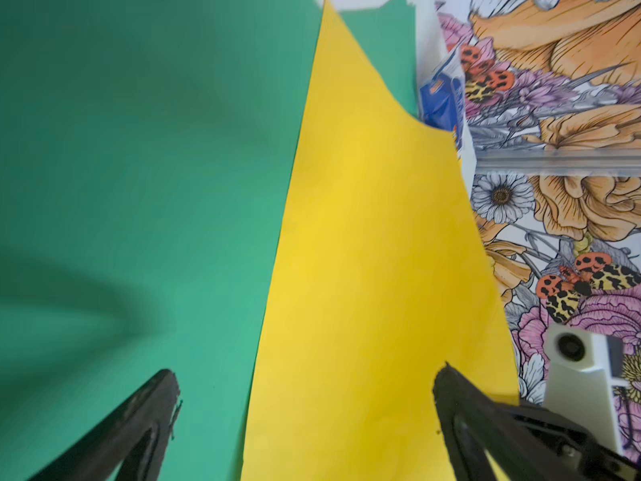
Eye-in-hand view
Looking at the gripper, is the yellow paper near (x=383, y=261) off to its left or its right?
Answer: Aligning the TCP with the yellow paper near (x=383, y=261) requires a shift to the right.
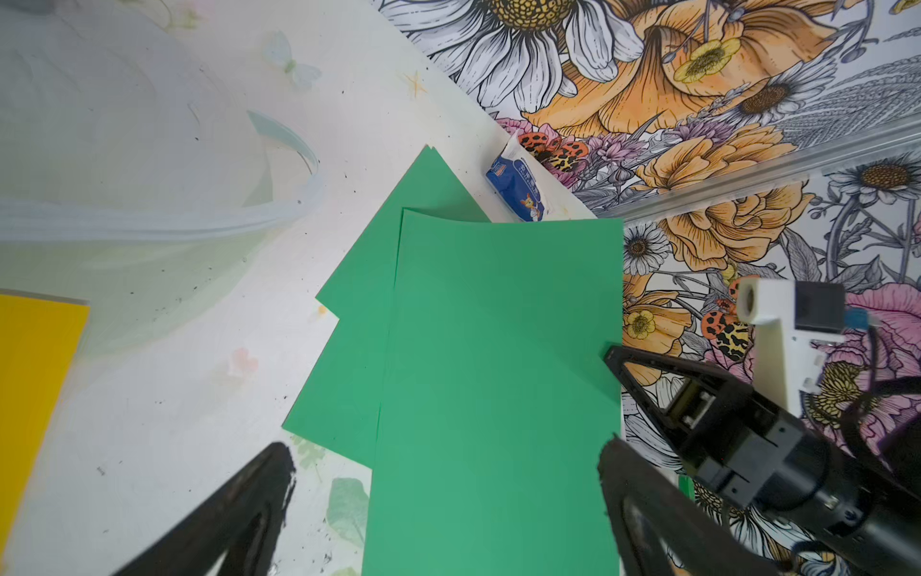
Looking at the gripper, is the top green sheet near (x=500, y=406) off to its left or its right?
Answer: Aligning the TCP with the top green sheet near (x=500, y=406) requires a shift to the right.
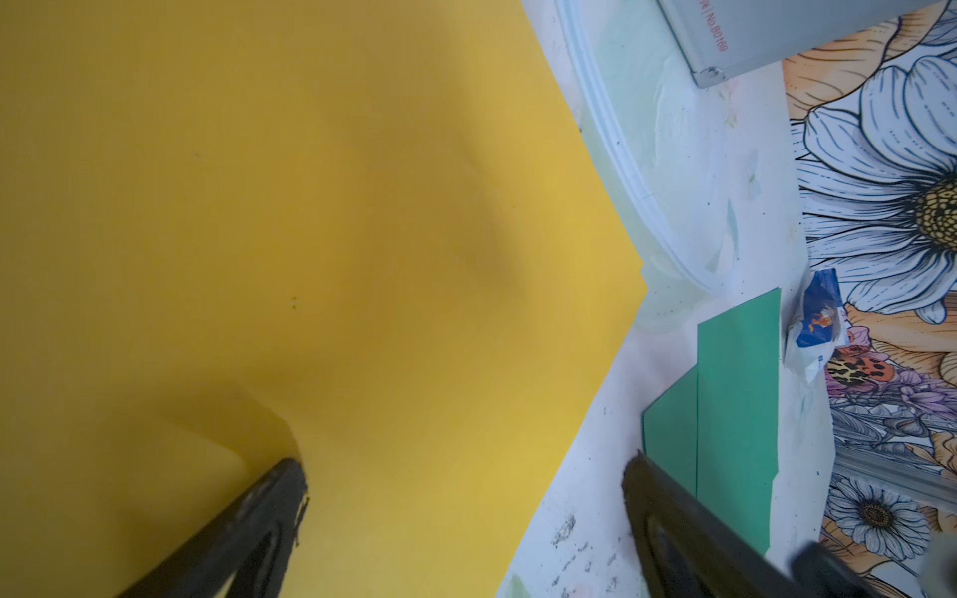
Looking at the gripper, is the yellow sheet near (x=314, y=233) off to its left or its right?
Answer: Aligning the TCP with the yellow sheet near (x=314, y=233) requires a shift to the left.
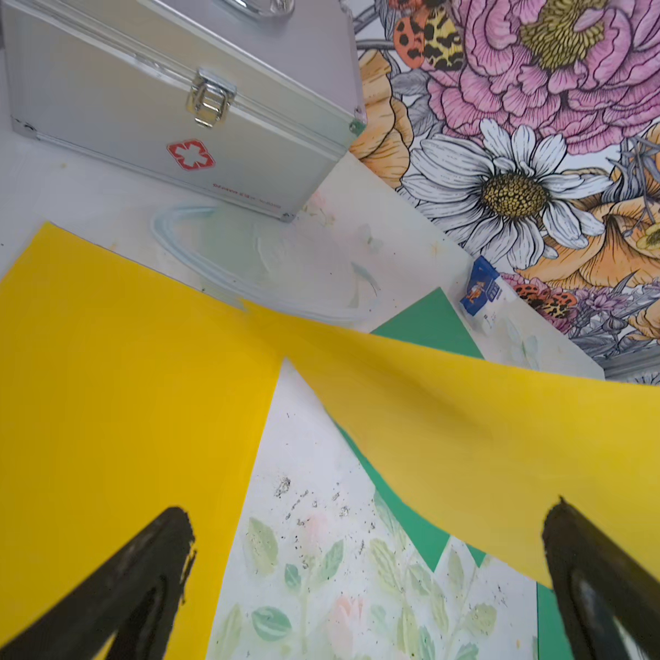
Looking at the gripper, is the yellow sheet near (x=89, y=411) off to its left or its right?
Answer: Aligning the TCP with the yellow sheet near (x=89, y=411) requires a shift to the left.
